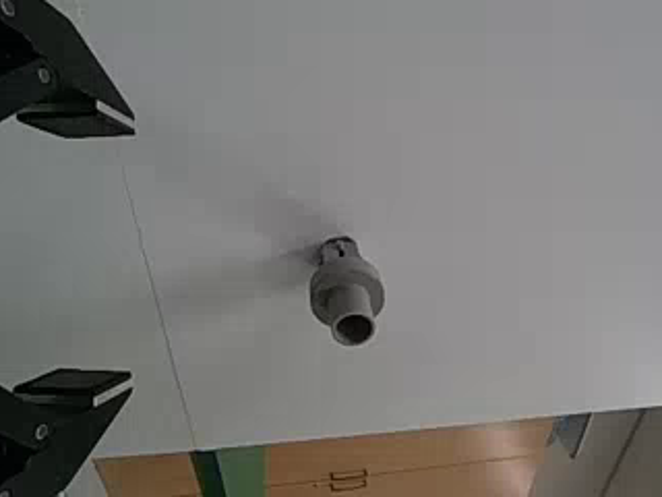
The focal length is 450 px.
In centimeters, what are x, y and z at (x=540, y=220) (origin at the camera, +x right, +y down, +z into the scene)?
(22.6, -3.0, 48.0)

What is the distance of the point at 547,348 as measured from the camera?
1.886 ft

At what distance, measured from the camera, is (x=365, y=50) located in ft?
1.246

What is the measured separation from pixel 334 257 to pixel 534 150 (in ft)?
0.735

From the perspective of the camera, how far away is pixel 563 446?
192.0cm

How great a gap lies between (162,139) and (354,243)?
0.675 feet

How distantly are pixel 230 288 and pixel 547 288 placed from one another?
1.201ft

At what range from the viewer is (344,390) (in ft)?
1.884

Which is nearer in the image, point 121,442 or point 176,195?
point 176,195

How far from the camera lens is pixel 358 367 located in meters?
0.558

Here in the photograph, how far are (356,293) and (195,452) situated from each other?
0.424 meters

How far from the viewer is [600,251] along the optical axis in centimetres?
50.9

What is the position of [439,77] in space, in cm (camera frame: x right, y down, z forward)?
(9.6, -15.2, 39.7)

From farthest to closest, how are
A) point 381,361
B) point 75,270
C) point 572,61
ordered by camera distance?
point 381,361, point 75,270, point 572,61

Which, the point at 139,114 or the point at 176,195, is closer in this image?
the point at 139,114

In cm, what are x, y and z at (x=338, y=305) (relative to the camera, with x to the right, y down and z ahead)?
(0.6, 4.7, 37.1)

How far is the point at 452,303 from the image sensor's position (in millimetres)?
522

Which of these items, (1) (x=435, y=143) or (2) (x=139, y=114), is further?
(1) (x=435, y=143)

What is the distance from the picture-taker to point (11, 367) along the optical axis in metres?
0.504

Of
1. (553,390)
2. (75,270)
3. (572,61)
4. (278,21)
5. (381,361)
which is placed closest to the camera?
(278,21)

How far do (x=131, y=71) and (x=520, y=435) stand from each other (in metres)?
1.554

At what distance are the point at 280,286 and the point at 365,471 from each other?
1.199 metres

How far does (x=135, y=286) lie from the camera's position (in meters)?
0.468
